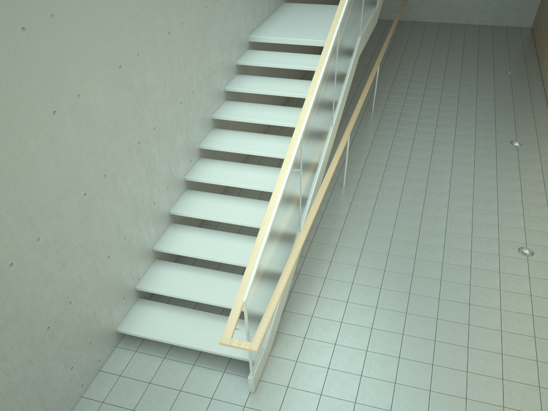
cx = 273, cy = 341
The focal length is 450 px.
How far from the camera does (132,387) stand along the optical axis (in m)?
4.36

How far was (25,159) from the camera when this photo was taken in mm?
3115

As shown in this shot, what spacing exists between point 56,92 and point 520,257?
5.10 m

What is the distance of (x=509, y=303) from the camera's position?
16.3 feet

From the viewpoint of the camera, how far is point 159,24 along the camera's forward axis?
169 inches

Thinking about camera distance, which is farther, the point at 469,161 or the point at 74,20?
the point at 469,161

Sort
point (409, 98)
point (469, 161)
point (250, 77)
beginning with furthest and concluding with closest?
point (409, 98) > point (469, 161) > point (250, 77)

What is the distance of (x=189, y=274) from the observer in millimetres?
4923

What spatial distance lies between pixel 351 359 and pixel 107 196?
2737 millimetres

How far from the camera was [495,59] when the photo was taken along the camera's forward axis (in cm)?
990

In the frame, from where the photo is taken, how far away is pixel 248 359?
14.2 feet

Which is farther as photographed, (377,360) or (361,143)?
(361,143)

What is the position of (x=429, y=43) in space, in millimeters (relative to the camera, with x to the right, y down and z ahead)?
(3670, -7010, 10696)

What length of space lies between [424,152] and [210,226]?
3.77 m

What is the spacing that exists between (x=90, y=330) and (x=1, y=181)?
1579mm

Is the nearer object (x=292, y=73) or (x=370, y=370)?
(x=370, y=370)

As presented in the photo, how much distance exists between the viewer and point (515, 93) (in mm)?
8667

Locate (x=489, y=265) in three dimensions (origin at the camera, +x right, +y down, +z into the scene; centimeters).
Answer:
(257, -90, 540)

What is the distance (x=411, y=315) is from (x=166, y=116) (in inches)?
131

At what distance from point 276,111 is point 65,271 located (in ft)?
11.7

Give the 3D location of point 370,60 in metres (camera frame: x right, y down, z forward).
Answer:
(2.13, -6.20, 10.04)

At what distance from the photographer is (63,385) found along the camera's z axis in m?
4.02

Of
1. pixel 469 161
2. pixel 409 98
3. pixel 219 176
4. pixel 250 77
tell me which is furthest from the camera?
pixel 409 98
